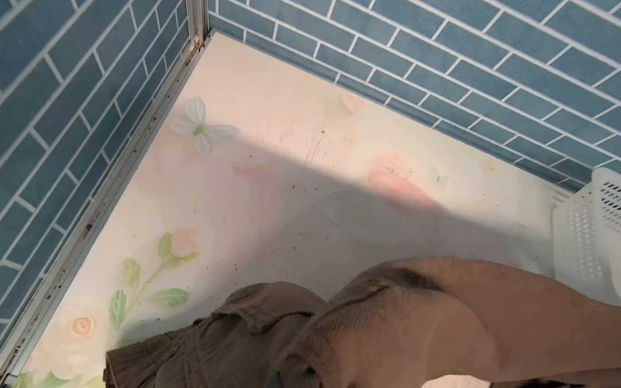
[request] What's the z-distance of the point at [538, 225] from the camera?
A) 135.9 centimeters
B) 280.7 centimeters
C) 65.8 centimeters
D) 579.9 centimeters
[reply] C
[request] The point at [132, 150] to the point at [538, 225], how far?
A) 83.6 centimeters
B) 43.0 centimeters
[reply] A
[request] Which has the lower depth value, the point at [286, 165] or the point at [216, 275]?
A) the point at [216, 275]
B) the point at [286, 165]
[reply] A
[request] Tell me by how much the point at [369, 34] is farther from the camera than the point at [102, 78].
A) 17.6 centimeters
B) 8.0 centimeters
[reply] A
